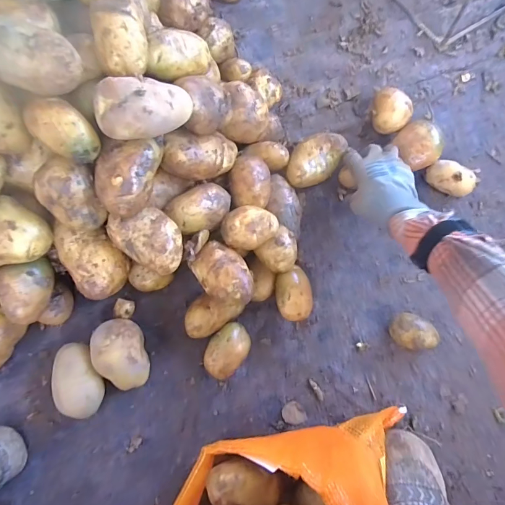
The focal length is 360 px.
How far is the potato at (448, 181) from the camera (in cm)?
56.8
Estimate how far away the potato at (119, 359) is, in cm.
50.2
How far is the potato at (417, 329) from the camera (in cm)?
52.6
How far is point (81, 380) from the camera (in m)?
0.468
